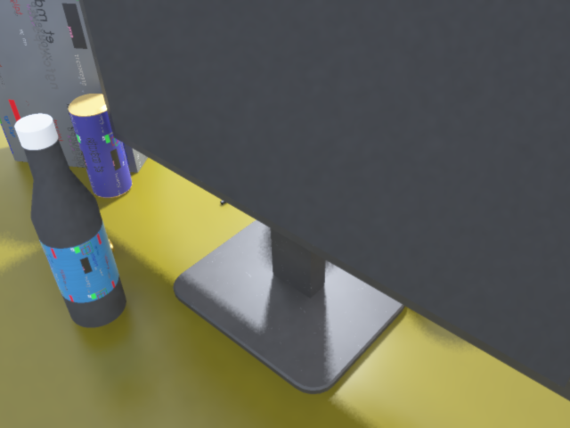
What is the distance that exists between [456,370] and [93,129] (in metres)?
0.50

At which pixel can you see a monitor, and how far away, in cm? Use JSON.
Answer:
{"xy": [405, 167], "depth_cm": 41.4}

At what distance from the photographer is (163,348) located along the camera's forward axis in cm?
57.9

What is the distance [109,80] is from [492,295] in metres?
0.47

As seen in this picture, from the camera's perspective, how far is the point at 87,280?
559mm

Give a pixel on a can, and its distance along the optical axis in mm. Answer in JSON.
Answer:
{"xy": [100, 147], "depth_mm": 715}

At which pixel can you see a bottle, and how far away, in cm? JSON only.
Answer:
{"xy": [70, 228], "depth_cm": 51.6}

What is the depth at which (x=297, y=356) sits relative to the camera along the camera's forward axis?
0.56 meters

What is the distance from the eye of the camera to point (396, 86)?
1.256 ft

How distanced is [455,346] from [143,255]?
1.216 feet

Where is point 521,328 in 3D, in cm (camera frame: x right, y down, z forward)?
(17.4, 8.4, 41.6)

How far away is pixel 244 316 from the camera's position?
59.5cm

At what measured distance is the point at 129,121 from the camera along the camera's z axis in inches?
26.27

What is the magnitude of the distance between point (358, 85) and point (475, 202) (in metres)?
0.12

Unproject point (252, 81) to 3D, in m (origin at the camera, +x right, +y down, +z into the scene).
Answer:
(-0.028, -0.112, 0.482)

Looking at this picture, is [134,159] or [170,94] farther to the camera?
[134,159]

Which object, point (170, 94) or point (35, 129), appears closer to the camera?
point (35, 129)

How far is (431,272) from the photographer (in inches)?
17.73

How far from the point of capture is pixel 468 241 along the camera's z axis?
40.8cm
